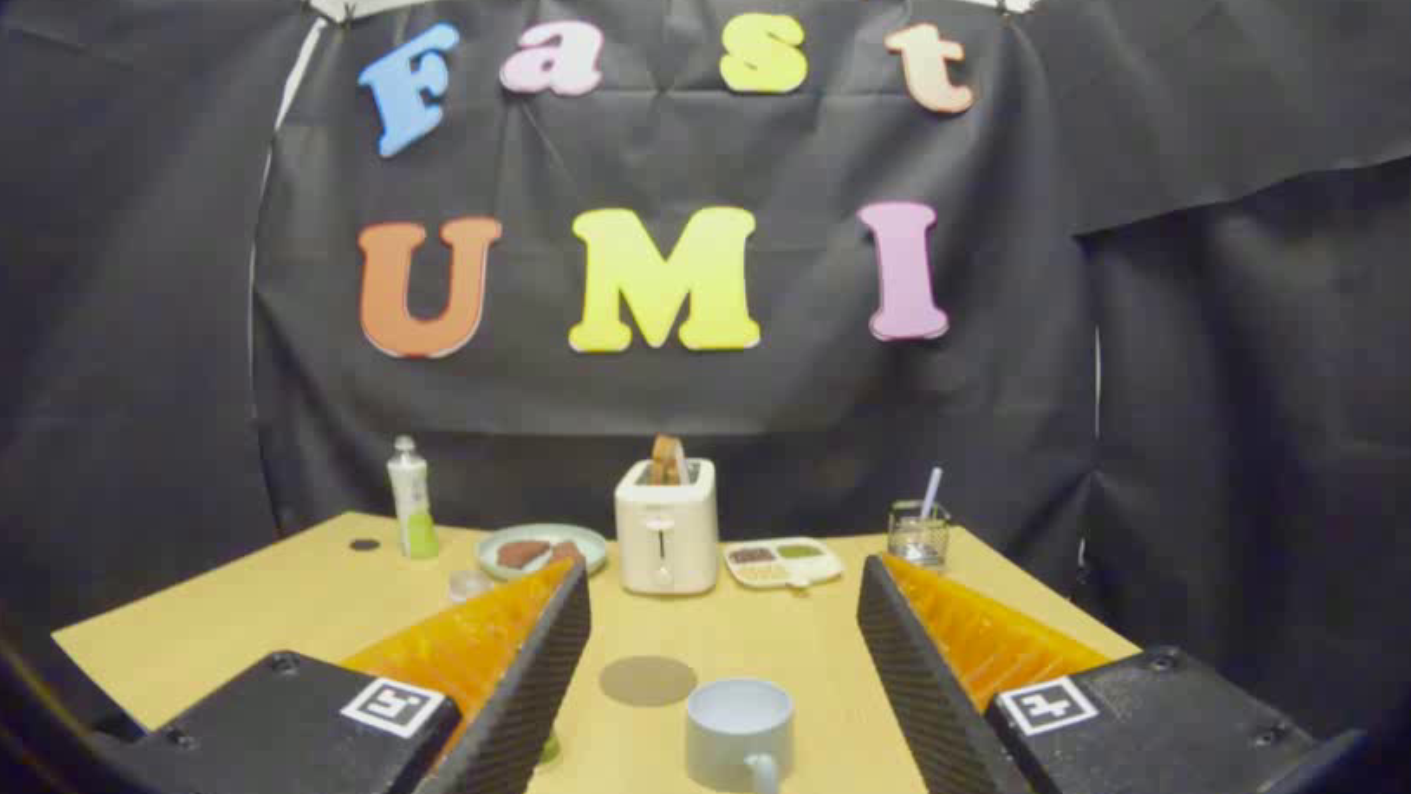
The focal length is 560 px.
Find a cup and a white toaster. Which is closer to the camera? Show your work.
Cup: at (751, 761), depth: about 25.1 cm
White toaster: at (666, 514), depth: about 65.6 cm
Depths: 25.1 < 65.6
Closer: cup
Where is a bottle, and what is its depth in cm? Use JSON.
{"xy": [411, 475], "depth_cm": 70.4}
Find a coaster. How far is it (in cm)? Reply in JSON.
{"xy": [650, 678], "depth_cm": 42.6}
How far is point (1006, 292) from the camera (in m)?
1.05
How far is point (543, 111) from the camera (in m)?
1.00
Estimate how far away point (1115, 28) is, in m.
0.78
